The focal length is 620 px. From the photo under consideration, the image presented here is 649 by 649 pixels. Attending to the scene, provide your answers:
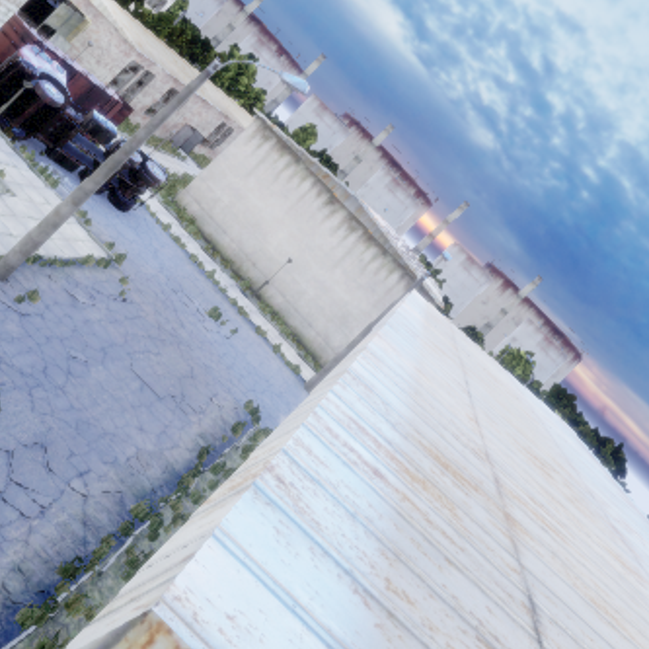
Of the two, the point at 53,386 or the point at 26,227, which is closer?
the point at 53,386

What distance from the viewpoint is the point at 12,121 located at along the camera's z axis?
27461 millimetres

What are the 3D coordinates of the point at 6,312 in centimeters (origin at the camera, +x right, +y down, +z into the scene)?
(-860, -50, 1828)

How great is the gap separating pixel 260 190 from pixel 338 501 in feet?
123

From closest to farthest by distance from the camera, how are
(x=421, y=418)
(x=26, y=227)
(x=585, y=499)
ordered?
(x=421, y=418)
(x=585, y=499)
(x=26, y=227)

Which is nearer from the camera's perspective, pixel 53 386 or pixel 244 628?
pixel 244 628

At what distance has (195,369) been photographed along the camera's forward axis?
82.7ft

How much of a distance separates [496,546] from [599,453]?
192 ft

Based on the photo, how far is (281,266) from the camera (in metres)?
39.3

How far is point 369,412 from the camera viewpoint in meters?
4.54

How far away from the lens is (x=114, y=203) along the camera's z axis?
31.4 metres

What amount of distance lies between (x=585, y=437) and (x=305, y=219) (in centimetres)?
3568

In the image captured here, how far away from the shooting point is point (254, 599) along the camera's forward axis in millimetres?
1991

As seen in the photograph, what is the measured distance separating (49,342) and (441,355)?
12.6 m

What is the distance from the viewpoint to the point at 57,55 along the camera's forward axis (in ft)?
101

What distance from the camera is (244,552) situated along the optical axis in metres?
2.14

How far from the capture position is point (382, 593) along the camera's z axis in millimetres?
2567

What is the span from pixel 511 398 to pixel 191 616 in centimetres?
1302

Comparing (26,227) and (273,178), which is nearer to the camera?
(26,227)

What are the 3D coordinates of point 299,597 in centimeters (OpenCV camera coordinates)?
(-6, 84, 216)

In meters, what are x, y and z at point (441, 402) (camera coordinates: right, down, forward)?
(1.33, 0.82, 7.00)

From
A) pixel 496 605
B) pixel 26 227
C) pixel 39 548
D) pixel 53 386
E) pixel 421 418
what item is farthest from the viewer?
pixel 26 227

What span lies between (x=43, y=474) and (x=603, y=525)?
1192 cm
